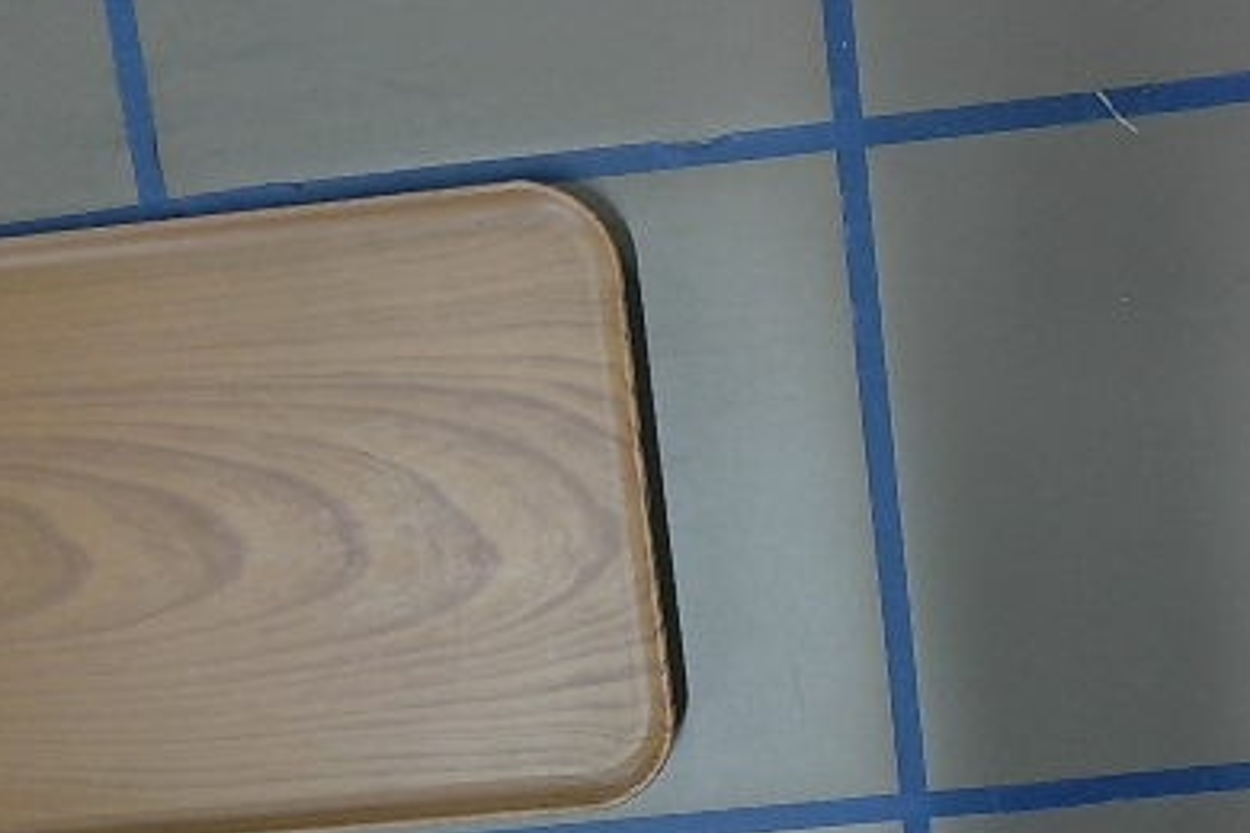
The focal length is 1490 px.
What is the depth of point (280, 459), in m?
0.527
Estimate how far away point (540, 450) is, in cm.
52.2
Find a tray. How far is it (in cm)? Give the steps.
Location: (209, 527)
Endpoints: (182, 223), (246, 831)
Span in pixels = √((246 - 182)² + (831 - 223)²) = 611 px
Physical span ≈ 22.2 cm
Depth = focal length × physical span / span in pixels = 1490 × 22.2 / 611 = 54.1 cm
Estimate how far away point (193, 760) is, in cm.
54.4
